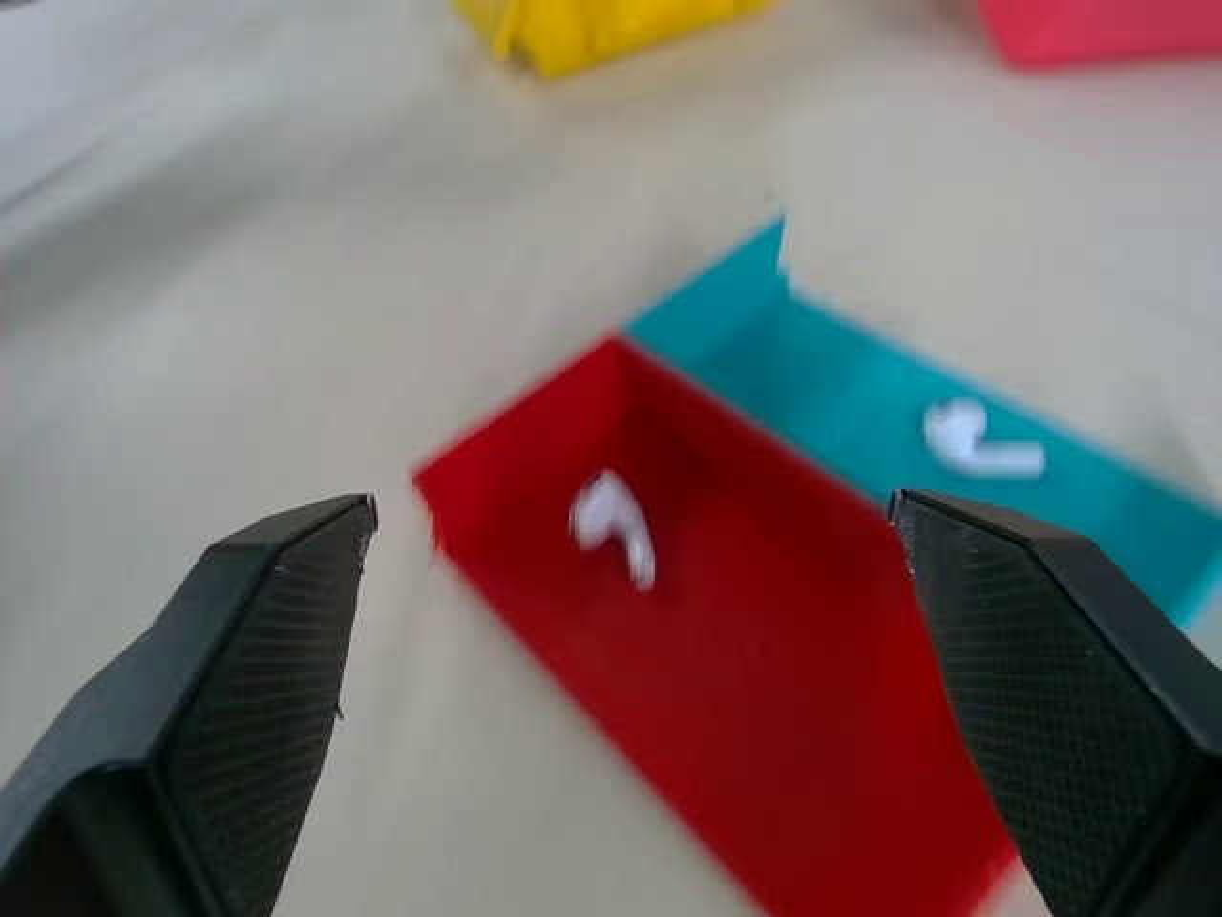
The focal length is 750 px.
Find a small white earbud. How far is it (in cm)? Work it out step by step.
Location: (604, 514)
Opposite edges: (580, 492), (656, 568)
Span in the image = sqrt((656 - 580)**2 + (568 - 492)**2) = 107 px
Actual span ~ 3.0 cm
Distance from the camera = focal length * actual span / span in the image = 750 * 3.0 / 107 = 21.0 cm
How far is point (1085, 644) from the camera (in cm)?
6.4
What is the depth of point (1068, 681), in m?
0.066
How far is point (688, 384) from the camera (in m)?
0.207
